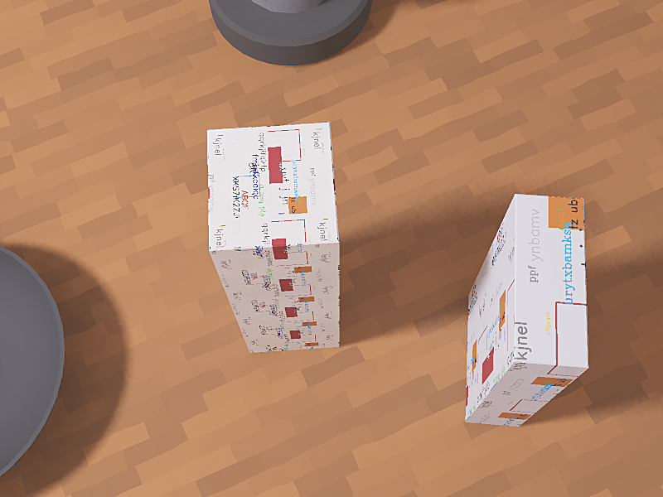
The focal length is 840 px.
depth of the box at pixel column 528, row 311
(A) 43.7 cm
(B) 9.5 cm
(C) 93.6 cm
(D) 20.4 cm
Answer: A
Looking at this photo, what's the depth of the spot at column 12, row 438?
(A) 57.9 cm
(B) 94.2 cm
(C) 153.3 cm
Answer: A
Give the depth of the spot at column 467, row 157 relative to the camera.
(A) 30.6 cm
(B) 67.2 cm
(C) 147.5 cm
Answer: B
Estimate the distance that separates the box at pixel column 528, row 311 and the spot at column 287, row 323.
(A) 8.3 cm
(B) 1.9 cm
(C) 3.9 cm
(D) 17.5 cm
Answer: D
